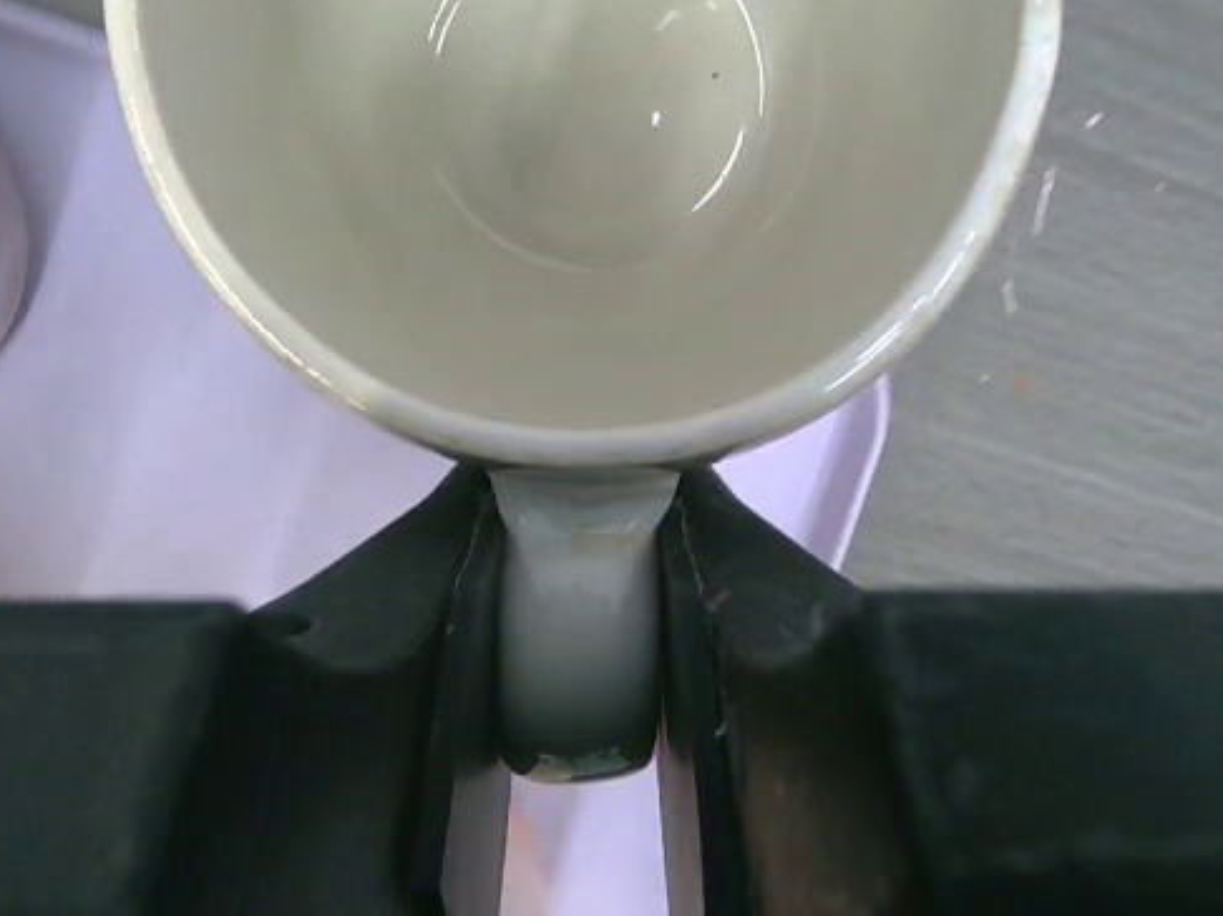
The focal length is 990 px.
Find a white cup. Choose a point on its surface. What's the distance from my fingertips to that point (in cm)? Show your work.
Where the fingertips would meet: pixel (583, 442), depth ≈ 14.9 cm
White cup: pixel (587, 59), depth ≈ 14.6 cm
Forward = object depth - fingertip depth = 14.6 - 14.9 = -0.3 cm
Right of the fingertips ≈ 0.1 cm
Down from the fingertips ≈ -5.7 cm
Straight-line distance = √(forward² + right² + down²) = √((-0.3)² + 0.1² + (-5.7)²) = 5.7 cm
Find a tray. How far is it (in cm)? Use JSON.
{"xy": [134, 451], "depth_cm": 22.9}
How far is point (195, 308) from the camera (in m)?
0.228
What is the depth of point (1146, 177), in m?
0.261
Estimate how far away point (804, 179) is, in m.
0.132
